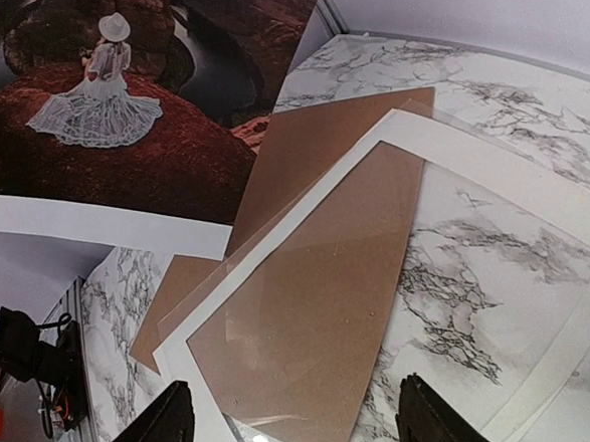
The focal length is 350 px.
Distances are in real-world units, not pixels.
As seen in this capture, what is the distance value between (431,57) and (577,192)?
0.28m

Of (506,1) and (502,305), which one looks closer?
(502,305)

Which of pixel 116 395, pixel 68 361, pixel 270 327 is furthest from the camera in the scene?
pixel 68 361

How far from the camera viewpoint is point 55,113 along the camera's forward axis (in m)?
0.21

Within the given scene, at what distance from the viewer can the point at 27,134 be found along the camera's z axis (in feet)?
0.66

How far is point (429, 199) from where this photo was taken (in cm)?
29.8

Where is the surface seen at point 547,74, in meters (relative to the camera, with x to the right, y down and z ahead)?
(0.287, -0.167, 0.298)

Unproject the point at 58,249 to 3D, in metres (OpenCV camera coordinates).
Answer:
(-0.460, 0.055, 0.566)

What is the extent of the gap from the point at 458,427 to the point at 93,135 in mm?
276

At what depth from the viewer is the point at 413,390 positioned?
83mm

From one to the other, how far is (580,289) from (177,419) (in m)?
0.26

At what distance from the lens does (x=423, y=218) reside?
0.29m

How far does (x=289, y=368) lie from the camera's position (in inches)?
10.66

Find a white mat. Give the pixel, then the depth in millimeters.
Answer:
(503,177), 268 millimeters

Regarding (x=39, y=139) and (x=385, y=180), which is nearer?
(x=39, y=139)

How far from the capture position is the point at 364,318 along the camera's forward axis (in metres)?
0.27

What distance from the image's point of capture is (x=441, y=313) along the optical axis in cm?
23.6

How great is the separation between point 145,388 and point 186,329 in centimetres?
9.1
